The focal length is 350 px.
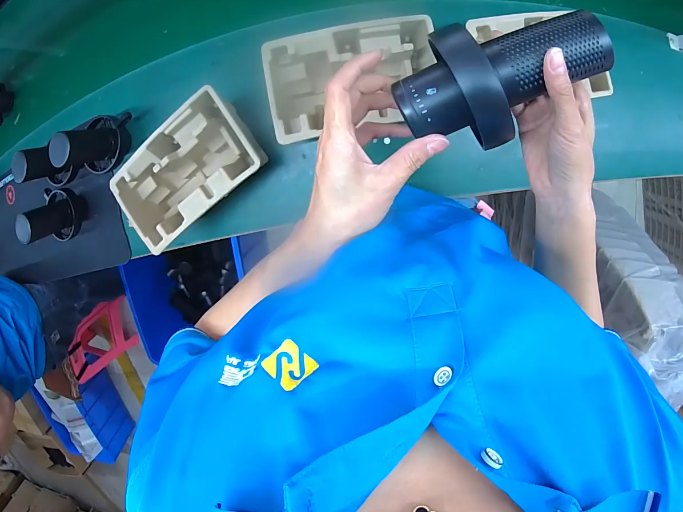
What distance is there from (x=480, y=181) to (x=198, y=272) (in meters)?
1.14

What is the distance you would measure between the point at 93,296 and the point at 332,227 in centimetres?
96.7

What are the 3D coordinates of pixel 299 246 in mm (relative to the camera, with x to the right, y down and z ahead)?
(-33, -7, 273)

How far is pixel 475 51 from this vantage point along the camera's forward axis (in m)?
0.18

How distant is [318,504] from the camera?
0.347ft

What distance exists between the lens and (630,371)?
156 millimetres

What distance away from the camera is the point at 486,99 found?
7.63 inches

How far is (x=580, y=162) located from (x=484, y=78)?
0.10 meters

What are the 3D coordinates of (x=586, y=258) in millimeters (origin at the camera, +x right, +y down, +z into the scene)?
(214, 1, 254)

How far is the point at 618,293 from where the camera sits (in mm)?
470

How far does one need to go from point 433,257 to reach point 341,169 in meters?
0.08

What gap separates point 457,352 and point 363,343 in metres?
0.05

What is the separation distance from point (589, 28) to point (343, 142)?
20.2cm

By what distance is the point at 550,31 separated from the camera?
177 millimetres

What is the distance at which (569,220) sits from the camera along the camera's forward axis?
24.1 cm

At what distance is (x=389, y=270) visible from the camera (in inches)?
8.23

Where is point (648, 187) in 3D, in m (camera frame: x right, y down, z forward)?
(1.426, -0.338, 1.153)

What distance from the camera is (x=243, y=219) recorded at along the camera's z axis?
23.42 inches
